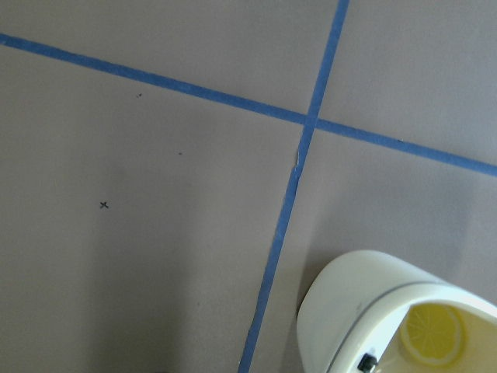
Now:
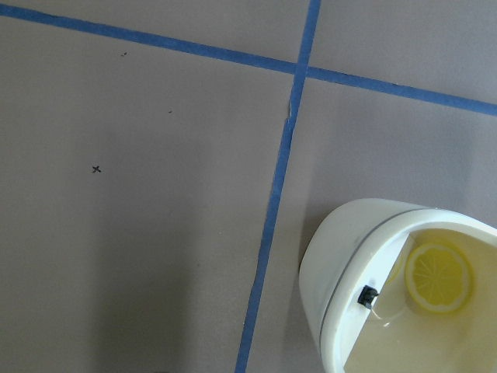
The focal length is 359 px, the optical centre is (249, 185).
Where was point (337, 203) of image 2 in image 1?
[337, 251]
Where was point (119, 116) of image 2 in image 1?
[131, 154]
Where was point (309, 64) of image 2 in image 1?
[319, 117]
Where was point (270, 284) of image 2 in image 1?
[268, 326]
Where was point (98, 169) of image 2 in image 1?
[105, 204]
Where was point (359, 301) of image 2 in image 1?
[359, 368]
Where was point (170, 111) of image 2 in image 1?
[181, 153]
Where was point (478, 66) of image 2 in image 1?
[480, 128]
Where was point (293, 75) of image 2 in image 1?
[302, 126]
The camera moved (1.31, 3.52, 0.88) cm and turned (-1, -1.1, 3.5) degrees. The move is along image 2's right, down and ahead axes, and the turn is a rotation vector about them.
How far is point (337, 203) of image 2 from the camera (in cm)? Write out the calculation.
In image 1: (337, 251)
Lens distortion: small
Corrected for the turn = (337, 251) rotated by (1, 1.1, -3.5) degrees = (348, 239)
Disparity in y = 239 - 203 = 36 px
Pixels from centre = 239 - 185 = 54 px
Depth = (focal length * move down - pixels from centre * move ahead) / disparity = (359 * 3.52 - 54 * 0.88) / 36 = (1263.68 - 47.52) / 36 = 1216.16 / 36 = 33.8 cm
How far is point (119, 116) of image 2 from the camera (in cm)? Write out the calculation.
In image 1: (131, 154)
Lens distortion: small
Corrected for the turn = (131, 154) rotated by (1, 1.1, -3.5) degrees = (137, 155)
Disparity in y = 155 - 116 = 39 px
Pixels from centre = 155 - 185 = -30 px
Depth = (focal length * move down - pixels from centre * move ahead) / disparity = (359 * 3.52 - (-30) * 0.88) / 39 = (1263.68 - (-26.4)) / 39 = 1290.08 / 39 = 33.1 cm
